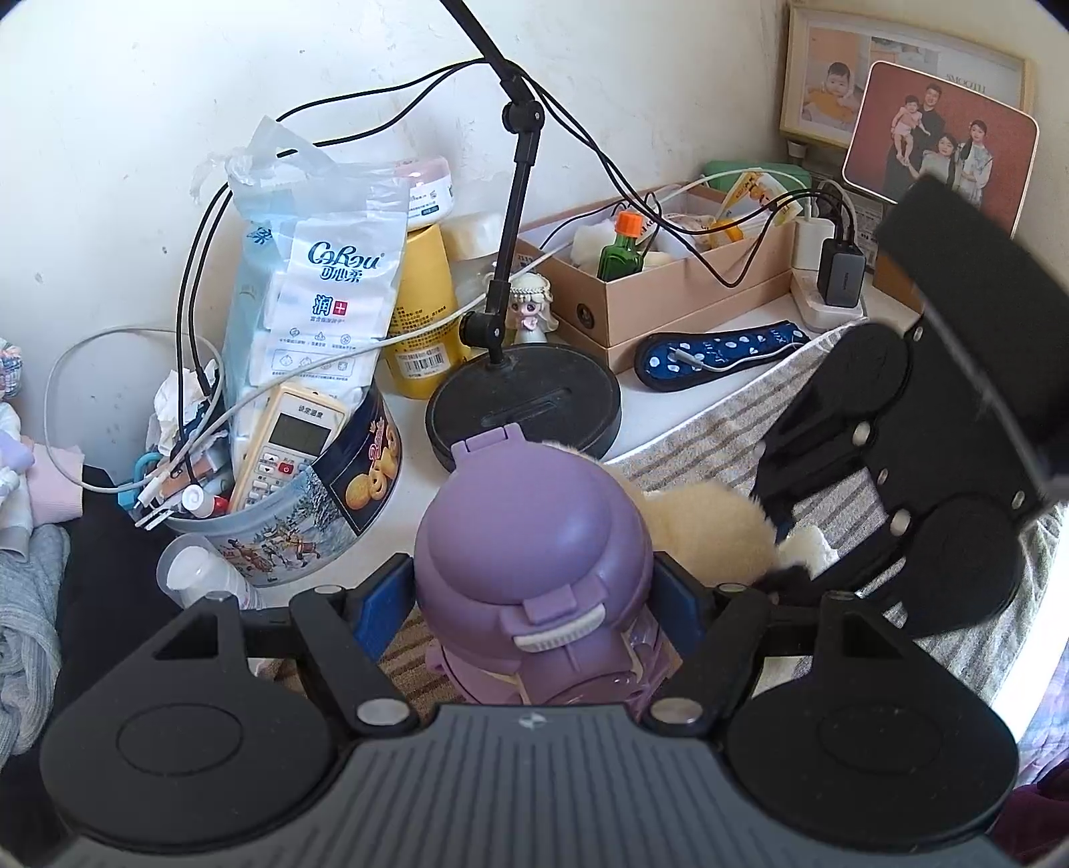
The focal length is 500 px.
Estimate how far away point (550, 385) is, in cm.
41.8
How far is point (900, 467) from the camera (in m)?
0.14
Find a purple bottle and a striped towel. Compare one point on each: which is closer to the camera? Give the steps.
Purple bottle: at (532, 547), depth ≈ 12.2 cm
Striped towel: at (714, 444), depth ≈ 37.8 cm
Depths: 12.2 < 37.8
Answer: purple bottle
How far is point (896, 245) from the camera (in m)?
0.10
